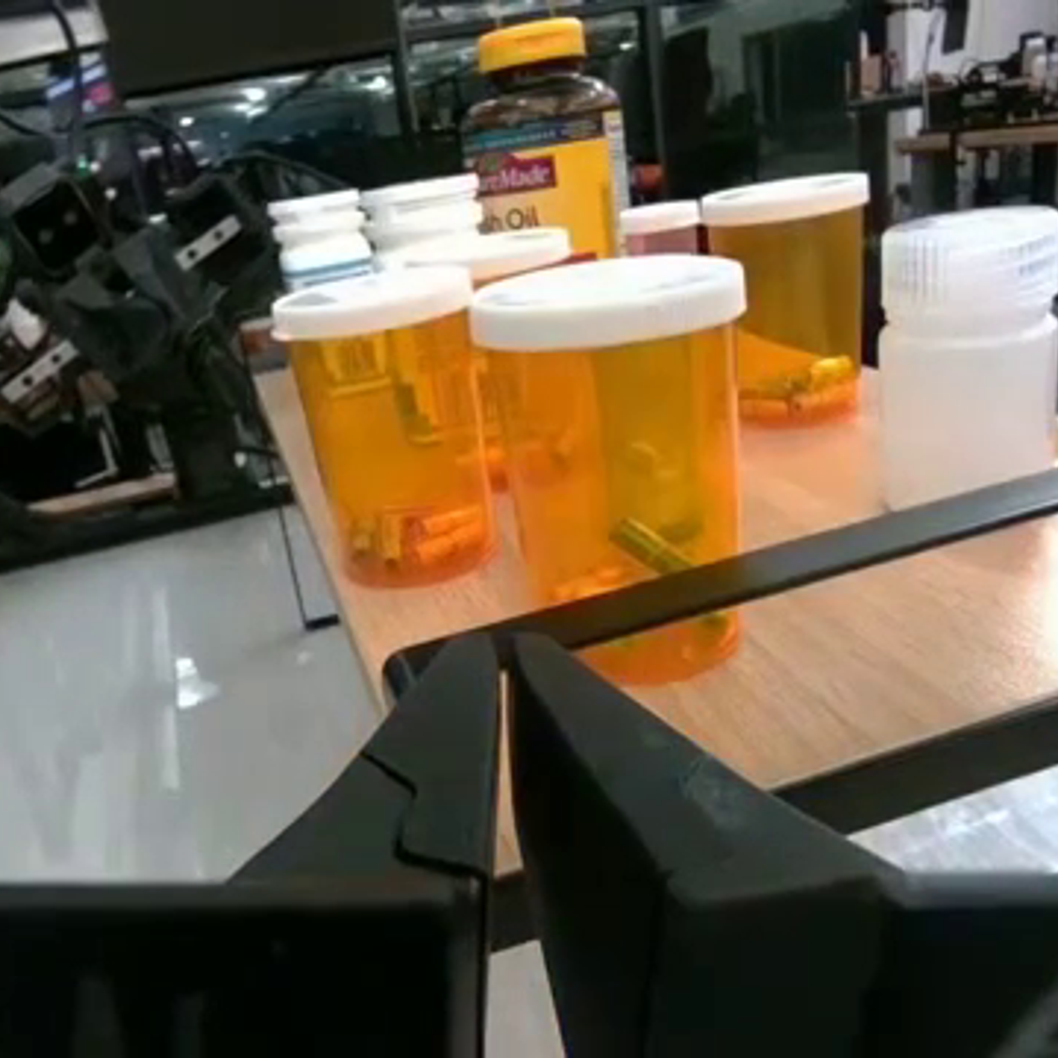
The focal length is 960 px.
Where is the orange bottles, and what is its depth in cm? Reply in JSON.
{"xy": [612, 456], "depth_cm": 17.2}
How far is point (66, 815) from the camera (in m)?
0.415
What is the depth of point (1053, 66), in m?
2.999
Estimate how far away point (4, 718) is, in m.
0.512
